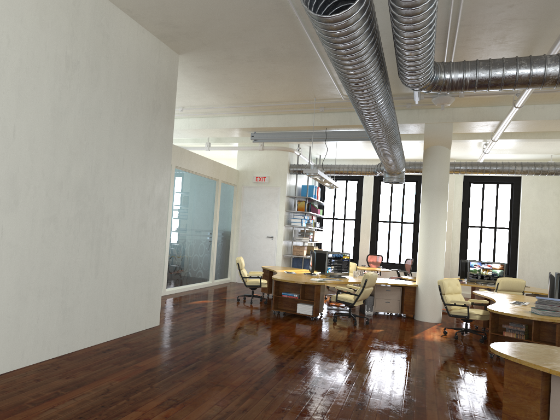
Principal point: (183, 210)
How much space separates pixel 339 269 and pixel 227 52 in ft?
18.5

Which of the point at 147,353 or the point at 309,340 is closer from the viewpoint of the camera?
the point at 147,353

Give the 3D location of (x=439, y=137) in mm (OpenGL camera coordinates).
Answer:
(5347, 1508, -10095)

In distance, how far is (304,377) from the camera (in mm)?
5566

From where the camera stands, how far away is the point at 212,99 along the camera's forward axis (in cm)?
1059

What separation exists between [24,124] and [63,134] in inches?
24.2

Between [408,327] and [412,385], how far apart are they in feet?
13.5

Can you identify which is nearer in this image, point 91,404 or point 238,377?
point 91,404

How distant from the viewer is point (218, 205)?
1390 cm

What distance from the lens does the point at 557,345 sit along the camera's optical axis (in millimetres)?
6526

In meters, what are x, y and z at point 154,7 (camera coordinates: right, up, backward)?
(-0.37, 2.64, -6.33)

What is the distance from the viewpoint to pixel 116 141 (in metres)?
6.52

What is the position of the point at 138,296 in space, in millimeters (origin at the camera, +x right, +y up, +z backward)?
(-670, -1282, -7219)

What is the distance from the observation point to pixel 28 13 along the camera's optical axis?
197 inches

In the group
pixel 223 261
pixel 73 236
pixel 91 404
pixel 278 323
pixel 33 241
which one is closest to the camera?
pixel 91 404

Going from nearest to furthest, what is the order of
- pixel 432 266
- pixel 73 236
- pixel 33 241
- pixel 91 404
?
pixel 91 404 < pixel 33 241 < pixel 73 236 < pixel 432 266

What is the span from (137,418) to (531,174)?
469 inches

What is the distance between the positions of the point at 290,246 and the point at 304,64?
833 centimetres

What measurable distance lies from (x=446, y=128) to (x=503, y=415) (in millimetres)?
7273

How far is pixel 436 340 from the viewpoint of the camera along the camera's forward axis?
8.26m

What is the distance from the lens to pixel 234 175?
1497cm

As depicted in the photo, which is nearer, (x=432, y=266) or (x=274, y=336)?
(x=274, y=336)

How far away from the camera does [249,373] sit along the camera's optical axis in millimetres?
5559
